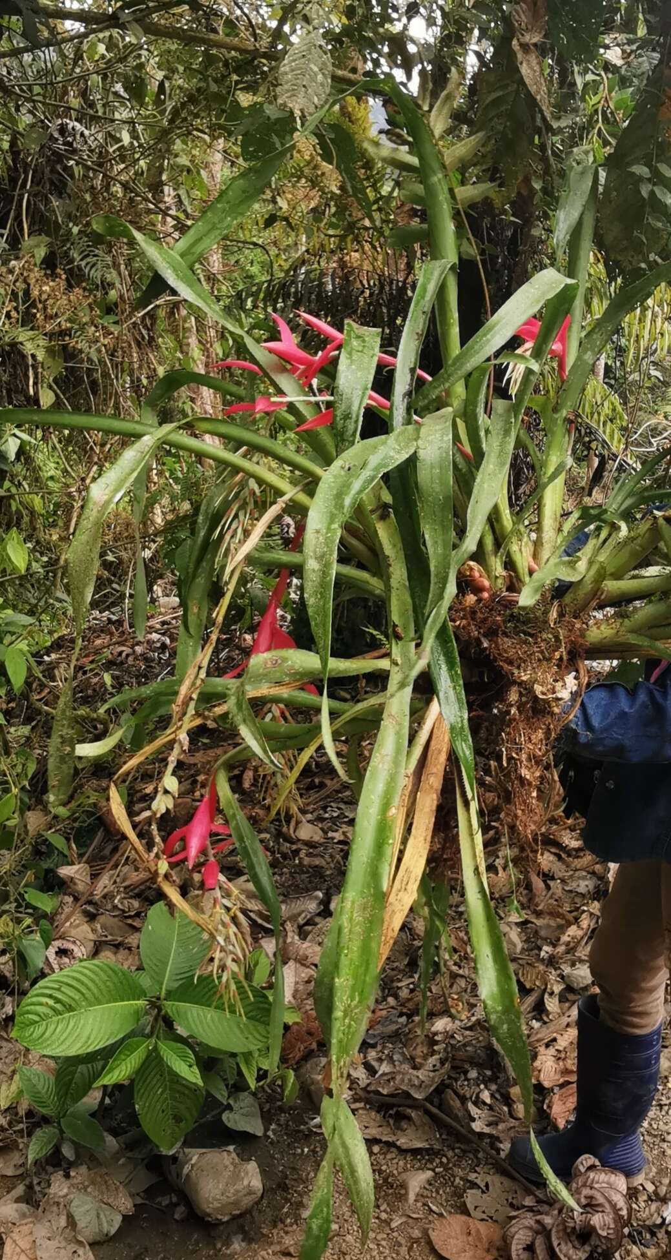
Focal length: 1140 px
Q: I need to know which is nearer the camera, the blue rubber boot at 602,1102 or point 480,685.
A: Point 480,685, by the look of it.
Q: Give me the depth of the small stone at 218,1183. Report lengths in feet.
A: 6.3 feet, roughly.
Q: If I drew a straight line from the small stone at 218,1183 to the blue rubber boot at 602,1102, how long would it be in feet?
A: approx 2.2 feet
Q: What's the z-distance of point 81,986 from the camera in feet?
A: Looks like 6.0 feet.
